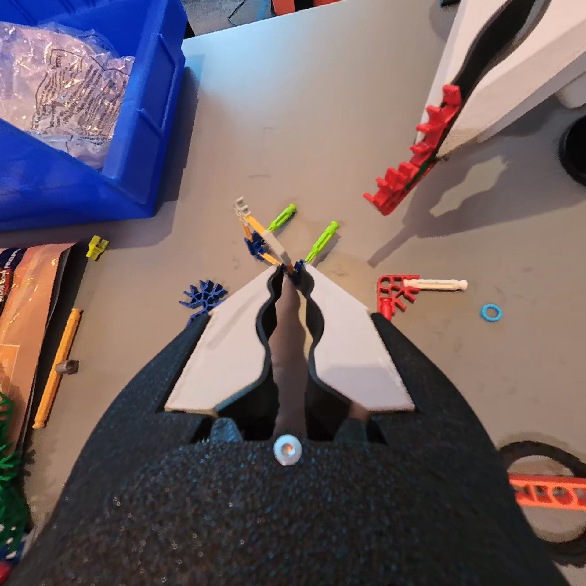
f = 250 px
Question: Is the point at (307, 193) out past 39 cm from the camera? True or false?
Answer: False.

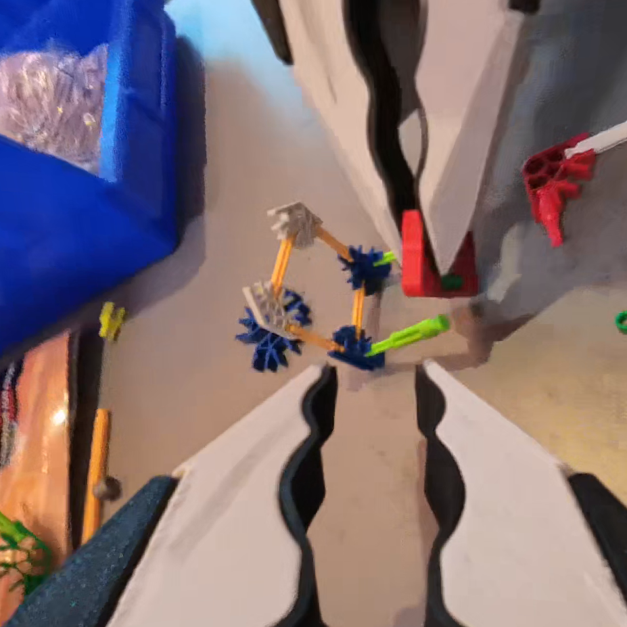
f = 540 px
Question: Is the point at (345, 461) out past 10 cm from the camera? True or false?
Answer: True.

